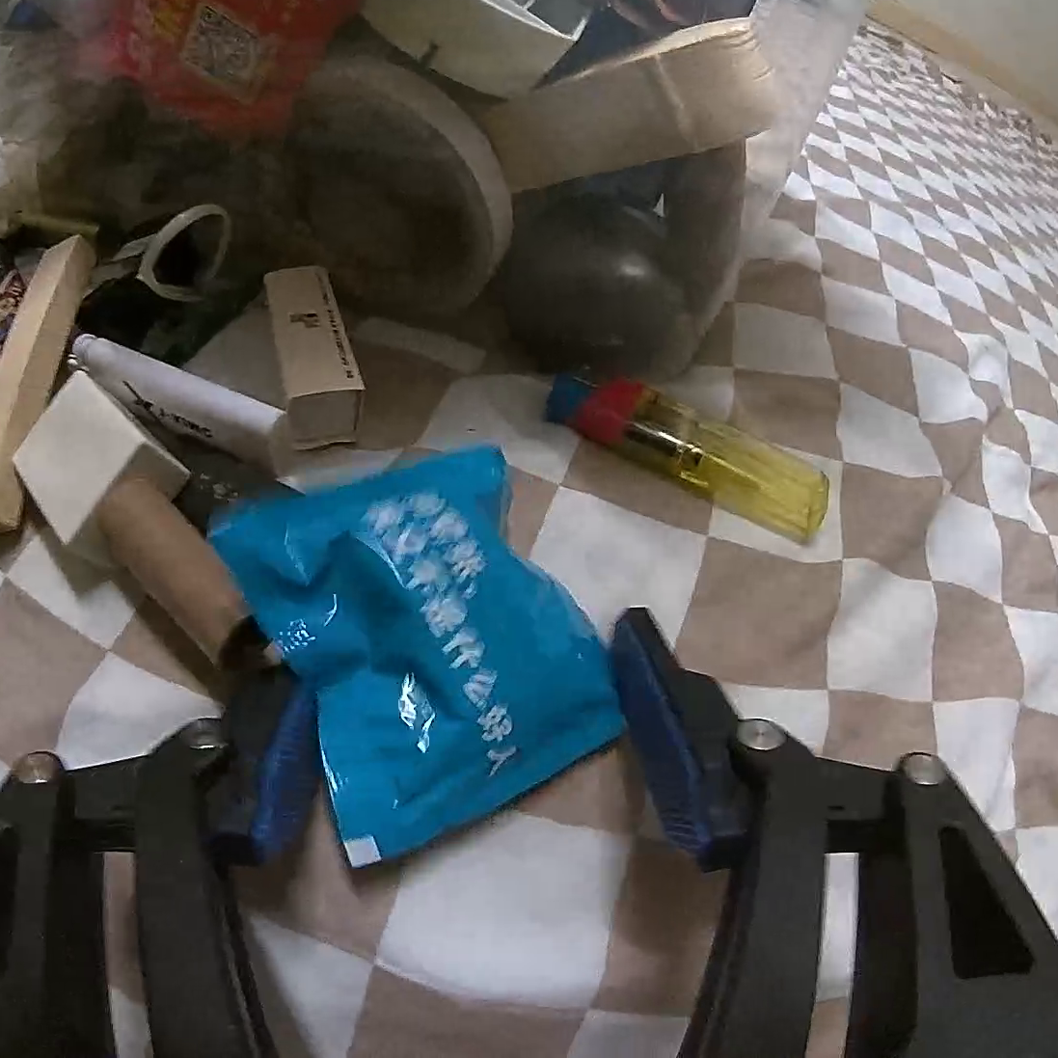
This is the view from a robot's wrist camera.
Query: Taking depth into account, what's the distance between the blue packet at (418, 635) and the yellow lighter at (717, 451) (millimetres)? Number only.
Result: 102
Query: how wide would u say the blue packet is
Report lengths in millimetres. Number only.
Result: 51
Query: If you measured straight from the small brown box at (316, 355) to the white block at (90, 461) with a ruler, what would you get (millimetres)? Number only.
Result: 66
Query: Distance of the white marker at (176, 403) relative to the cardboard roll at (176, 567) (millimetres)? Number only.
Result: 53
